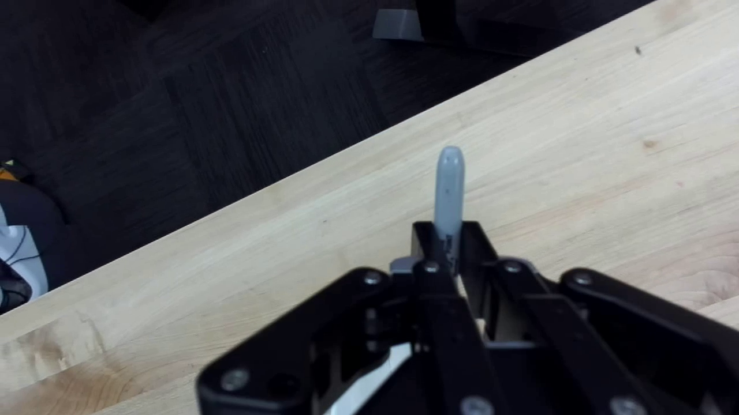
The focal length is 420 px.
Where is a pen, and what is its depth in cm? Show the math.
Pixel: (450, 184)
Edges: (435, 208), (462, 209)
Apparent span = sqrt((462 - 435)**2 + (209 - 208)**2) = 27 px
Actual span ~ 1.1 cm
Distance from the camera = focal length * actual span / apparent span = 420 * 1.1 / 27 = 17.1 cm
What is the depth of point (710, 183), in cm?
27.1
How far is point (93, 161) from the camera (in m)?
1.381
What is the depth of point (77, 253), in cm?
135.1
